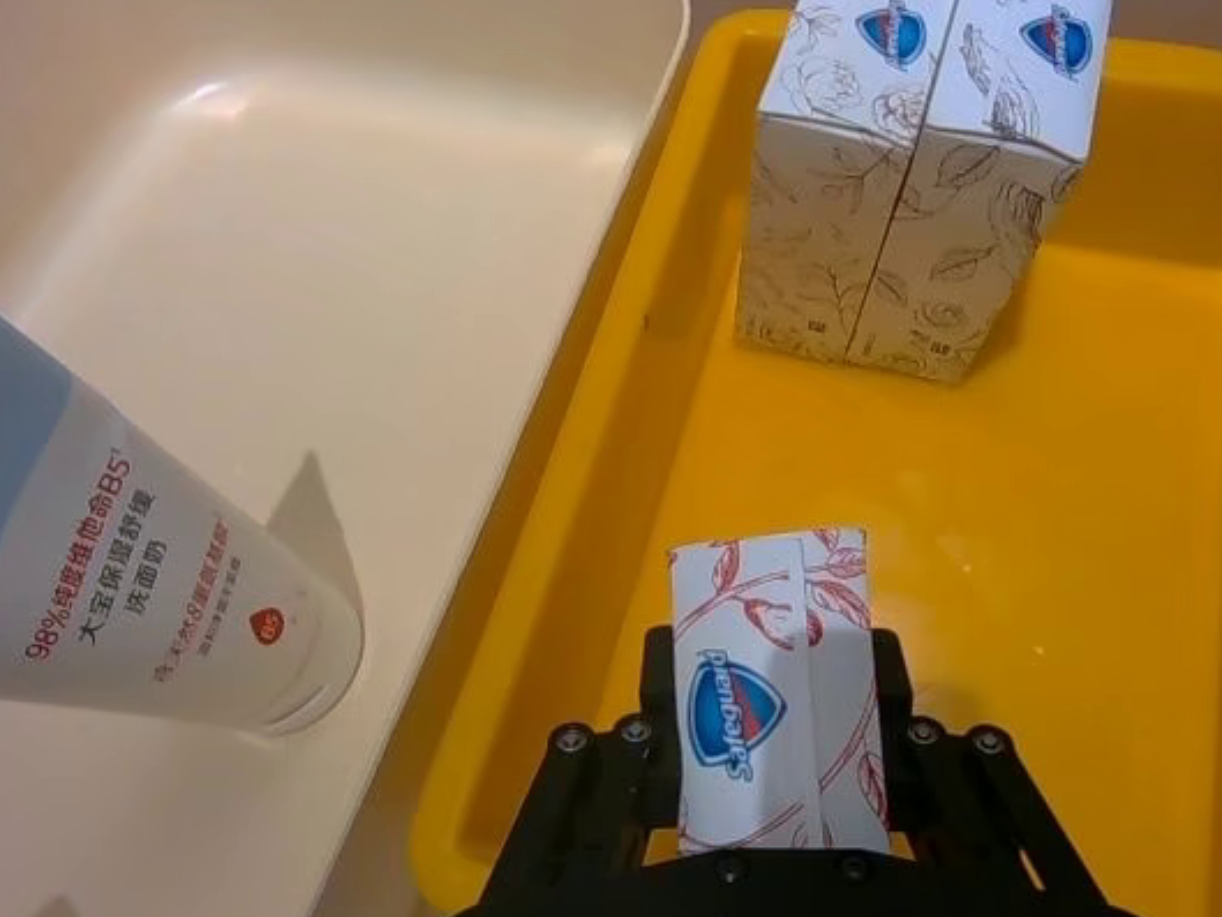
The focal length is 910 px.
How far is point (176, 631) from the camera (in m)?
0.19
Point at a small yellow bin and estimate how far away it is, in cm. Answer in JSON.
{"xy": [1142, 532], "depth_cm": 25.6}
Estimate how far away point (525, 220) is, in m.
0.33
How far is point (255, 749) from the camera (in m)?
0.25
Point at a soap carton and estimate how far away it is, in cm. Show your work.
Position in the image: (1003, 139)
Edge pixels: (916, 146), (1068, 193)
Apparent size = sqrt((1068 - 916)^2 + (193 - 146)^2) = 159 px
Physical size: about 3.4 cm
Depth = focal length * physical size / apparent size = 910 * 3.4 / 159 = 19.5 cm
